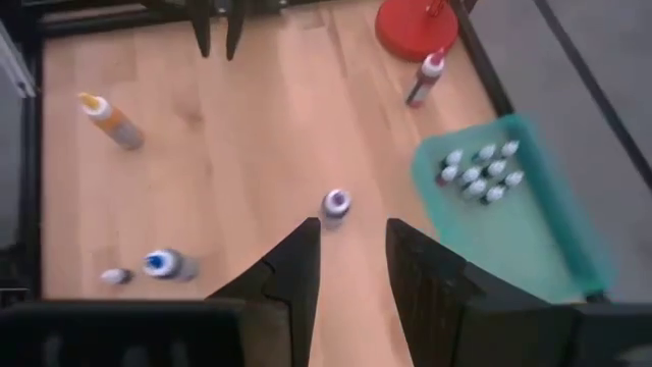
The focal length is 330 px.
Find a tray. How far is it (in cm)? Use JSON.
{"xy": [526, 236], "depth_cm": 49.0}
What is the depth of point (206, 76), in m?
0.546
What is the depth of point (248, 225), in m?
0.472
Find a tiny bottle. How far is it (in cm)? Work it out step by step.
Pixel: (107, 116)
Edge pixels: (80, 93), (140, 145)
Size in the image = √((140 − 80)² + (145 − 93)²) = 79 px
True size ≈ 10.5 cm
Depth = focal length × true size / size in the image = 330 × 10.5 / 79 = 43.9 cm
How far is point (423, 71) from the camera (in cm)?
48.0
